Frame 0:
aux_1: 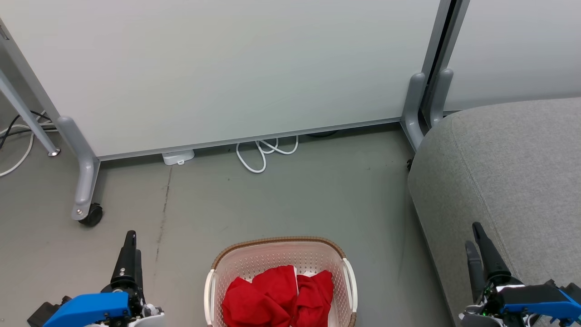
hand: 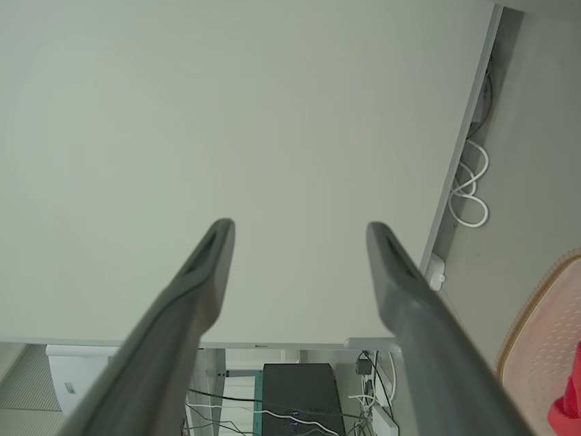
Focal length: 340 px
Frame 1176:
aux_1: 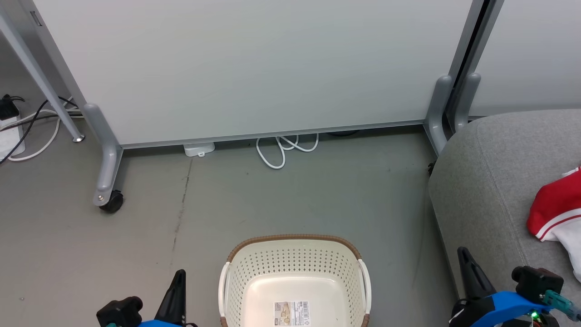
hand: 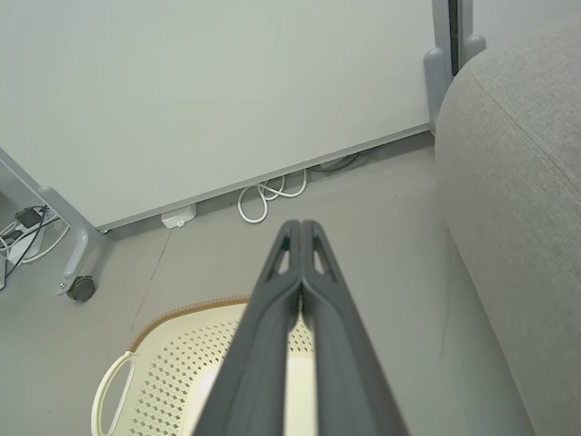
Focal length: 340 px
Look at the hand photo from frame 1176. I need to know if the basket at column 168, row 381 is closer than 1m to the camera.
yes
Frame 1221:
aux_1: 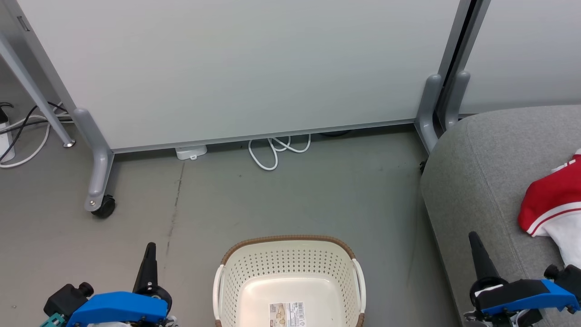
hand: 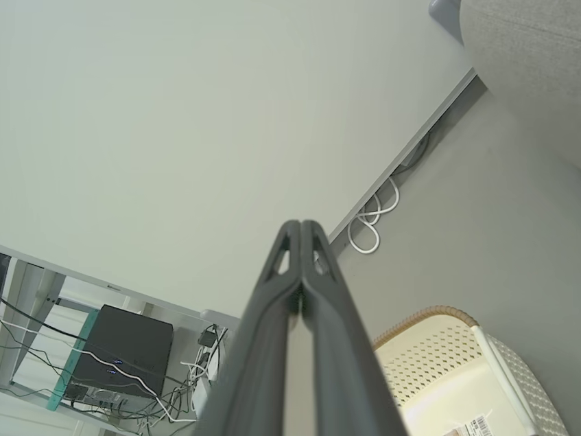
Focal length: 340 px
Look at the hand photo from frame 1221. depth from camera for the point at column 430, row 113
roughly 0.73m
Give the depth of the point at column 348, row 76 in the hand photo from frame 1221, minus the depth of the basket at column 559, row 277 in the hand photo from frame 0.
0.29m
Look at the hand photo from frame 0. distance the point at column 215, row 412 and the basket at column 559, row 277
roughly 1.50m
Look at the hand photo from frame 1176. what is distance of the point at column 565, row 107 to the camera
roughly 0.25m
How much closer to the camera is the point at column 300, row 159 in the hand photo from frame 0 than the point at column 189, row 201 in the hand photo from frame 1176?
0.16m
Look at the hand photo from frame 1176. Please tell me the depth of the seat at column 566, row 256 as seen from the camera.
roughly 0.21m
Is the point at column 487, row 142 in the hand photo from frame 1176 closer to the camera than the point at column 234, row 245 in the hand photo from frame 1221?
yes
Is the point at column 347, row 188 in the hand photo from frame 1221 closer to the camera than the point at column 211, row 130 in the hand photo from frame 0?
no
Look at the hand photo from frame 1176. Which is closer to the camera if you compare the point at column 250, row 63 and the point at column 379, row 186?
the point at column 250, row 63
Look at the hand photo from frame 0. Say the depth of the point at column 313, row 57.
roughly 0.64m
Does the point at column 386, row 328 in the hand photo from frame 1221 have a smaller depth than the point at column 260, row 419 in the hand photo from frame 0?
yes
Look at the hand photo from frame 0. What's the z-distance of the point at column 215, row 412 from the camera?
roughly 1.48m
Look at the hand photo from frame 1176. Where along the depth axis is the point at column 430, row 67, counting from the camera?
roughly 0.66m
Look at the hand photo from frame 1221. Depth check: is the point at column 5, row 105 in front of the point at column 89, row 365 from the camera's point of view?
yes
